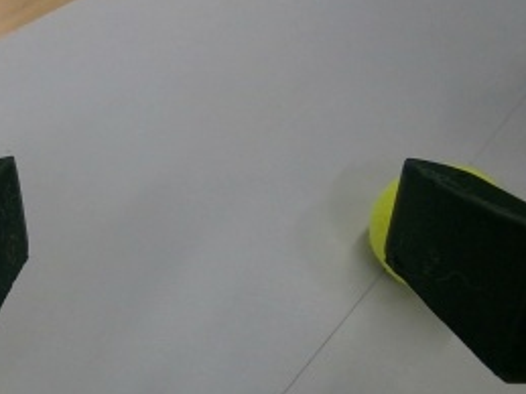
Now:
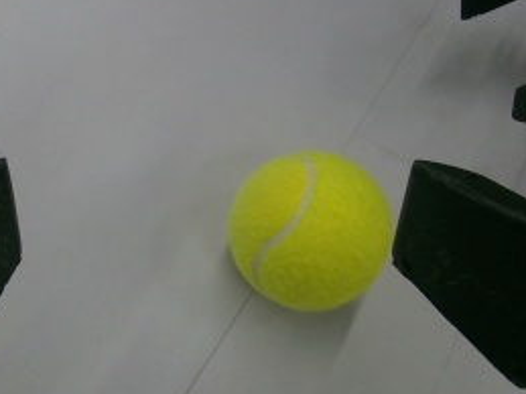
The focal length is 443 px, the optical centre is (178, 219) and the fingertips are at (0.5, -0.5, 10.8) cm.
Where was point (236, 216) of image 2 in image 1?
[376, 211]
